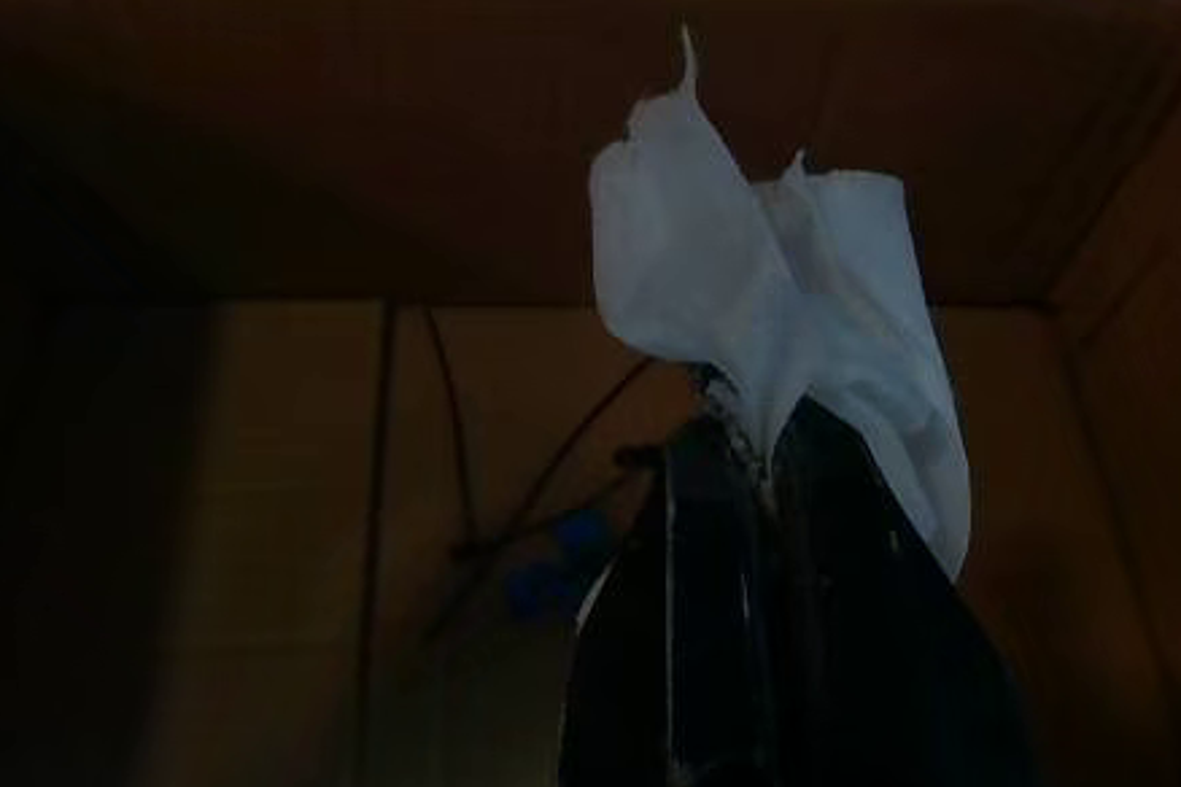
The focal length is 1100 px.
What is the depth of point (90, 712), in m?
0.329
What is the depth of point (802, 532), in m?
0.080
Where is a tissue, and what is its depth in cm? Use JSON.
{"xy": [775, 308], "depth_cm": 11.3}
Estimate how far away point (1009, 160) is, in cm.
36.7
